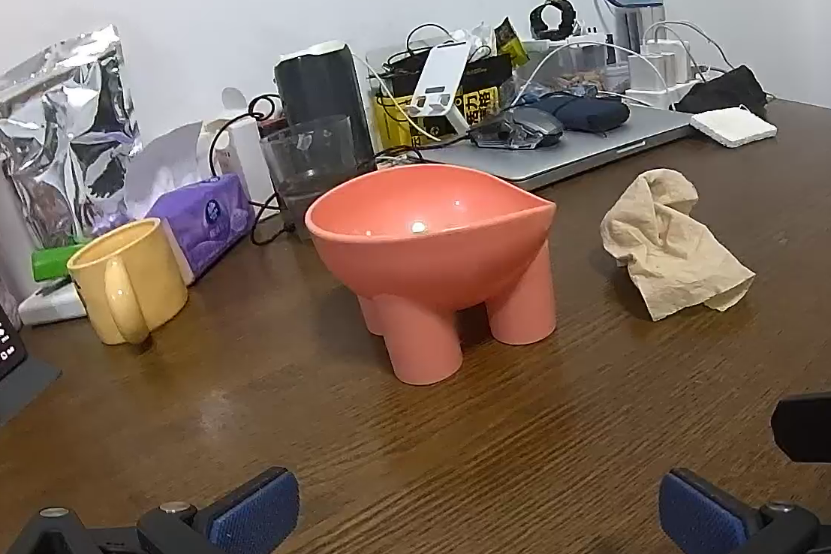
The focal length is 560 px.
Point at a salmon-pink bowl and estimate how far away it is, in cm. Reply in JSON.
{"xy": [429, 237], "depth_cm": 24.8}
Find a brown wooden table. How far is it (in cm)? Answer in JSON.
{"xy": [541, 441], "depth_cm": 24.5}
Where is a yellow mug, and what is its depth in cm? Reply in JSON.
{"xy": [127, 280], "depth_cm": 36.2}
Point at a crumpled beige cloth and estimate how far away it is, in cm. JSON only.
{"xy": [672, 248], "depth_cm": 31.1}
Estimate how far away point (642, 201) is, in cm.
32.7
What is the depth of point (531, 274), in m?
0.293
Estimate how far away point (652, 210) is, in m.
0.320
